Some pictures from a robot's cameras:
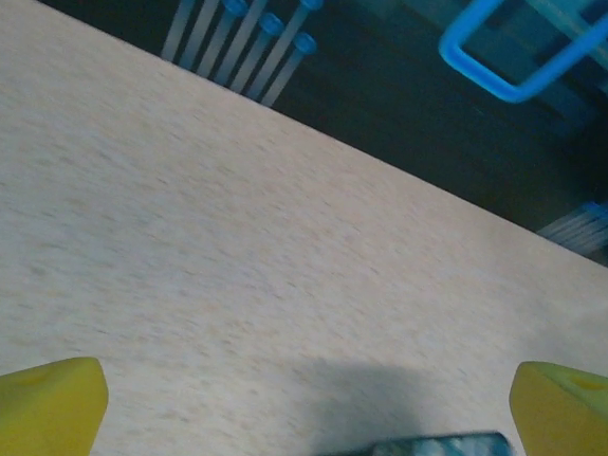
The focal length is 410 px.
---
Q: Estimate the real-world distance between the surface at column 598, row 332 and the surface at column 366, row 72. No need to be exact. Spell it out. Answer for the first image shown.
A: fifty-three centimetres
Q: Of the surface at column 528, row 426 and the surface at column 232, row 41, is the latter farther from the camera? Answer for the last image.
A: yes
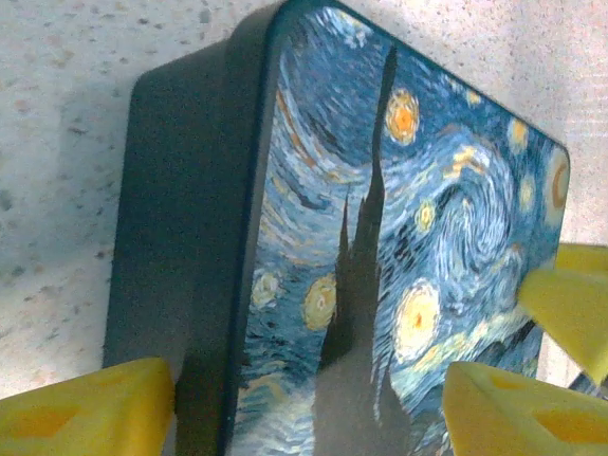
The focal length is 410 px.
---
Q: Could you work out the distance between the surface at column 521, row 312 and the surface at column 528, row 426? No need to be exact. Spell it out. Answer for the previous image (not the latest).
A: fifty centimetres
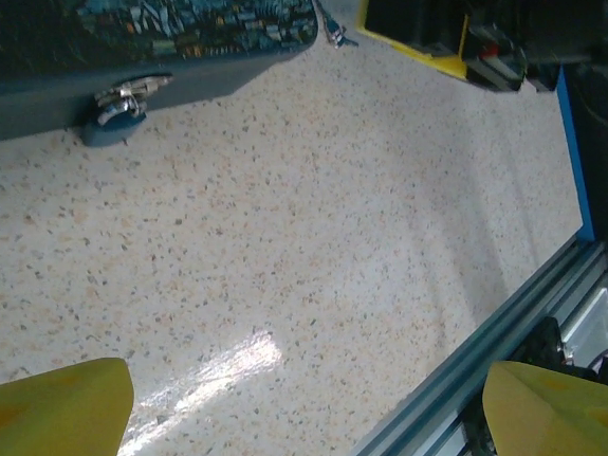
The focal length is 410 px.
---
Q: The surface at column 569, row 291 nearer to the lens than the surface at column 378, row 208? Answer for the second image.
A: no
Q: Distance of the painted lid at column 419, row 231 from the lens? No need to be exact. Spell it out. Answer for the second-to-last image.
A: eleven centimetres
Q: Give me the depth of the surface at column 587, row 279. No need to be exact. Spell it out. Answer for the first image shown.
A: sixty-nine centimetres
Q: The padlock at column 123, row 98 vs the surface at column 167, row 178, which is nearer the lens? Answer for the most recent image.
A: the padlock at column 123, row 98
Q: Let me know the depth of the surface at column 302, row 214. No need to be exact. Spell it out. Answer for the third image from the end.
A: forty centimetres
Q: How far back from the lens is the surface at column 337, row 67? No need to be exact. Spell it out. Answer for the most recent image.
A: thirty centimetres
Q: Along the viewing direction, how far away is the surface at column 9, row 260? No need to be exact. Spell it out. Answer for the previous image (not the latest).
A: eleven centimetres
